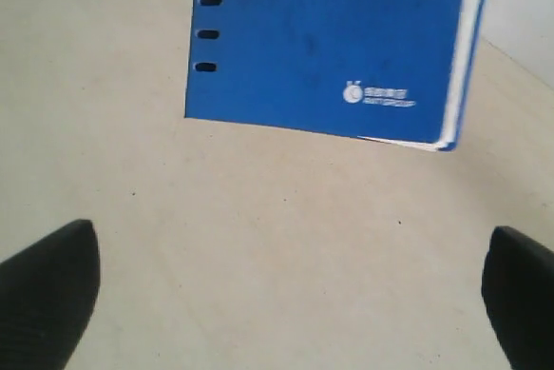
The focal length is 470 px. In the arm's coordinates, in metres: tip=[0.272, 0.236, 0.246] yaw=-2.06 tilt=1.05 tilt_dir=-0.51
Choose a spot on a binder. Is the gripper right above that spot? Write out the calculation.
Binder: pixel (323, 16)
Going straight down, the gripper lands: below the picture
Gap right in the picture ≈ 0.004 m
Gap up in the picture ≈ 0.063 m
Picture right, in the arm's axes = (cos(yaw), sin(yaw)) = (cos(-2.06), sin(-2.06)) = (-0.470, -0.883)
Picture up, in the arm's axes = (-sin(yaw), cos(yaw)) = (0.883, -0.470)
Move = gap right × picture right + gap up × picture up = 0.004 × (-0.470, -0.883) + 0.063 × (0.883, -0.470) = (0.054, -0.033) m
New position = tip + move = (0.272, 0.236) + (0.054, -0.033) = (0.326, 0.203) m
Distance to move = √(0.054² + (-0.033)²) = 0.063 m
Lined up (within 0.02 m)? 0.063 ≥ 0.02, so no
